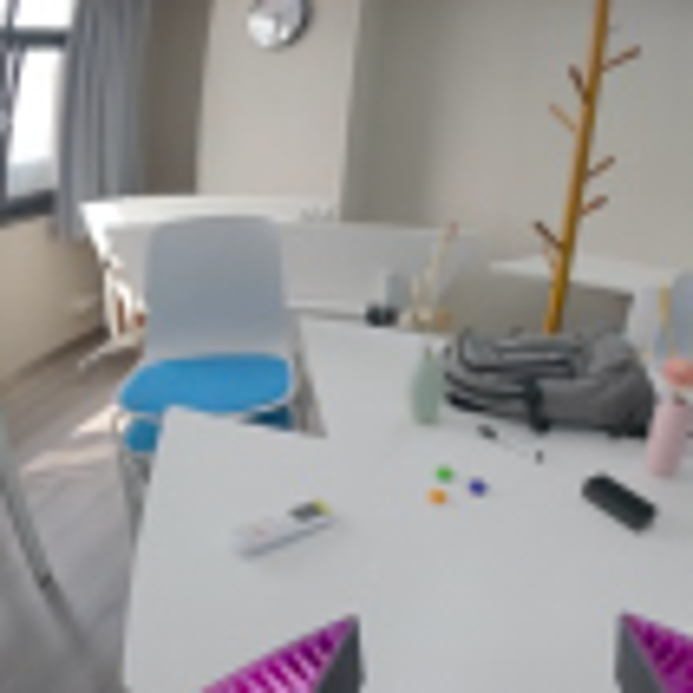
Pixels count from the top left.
distance camera the spot at (x=415, y=9)
(in meters) Number only.
2.85
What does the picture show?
A blurry view of a room with white tables holding a grey backpack, bottles, a remote-like device and small coloured objects, with a blue-seated chair, a wooden coat stand and a wall clock behind.
Find the depth of the blue chair at (x=212, y=375). (in meters) Number only.
1.47
Is the spot at (x=120, y=212) nearer the camera than the wide white counter at (x=447, y=565) is? Yes or no?
No.
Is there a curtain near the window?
Yes, a grey curtain hangs beside the window.
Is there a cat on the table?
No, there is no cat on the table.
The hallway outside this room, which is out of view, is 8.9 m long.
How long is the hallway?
8.9 m
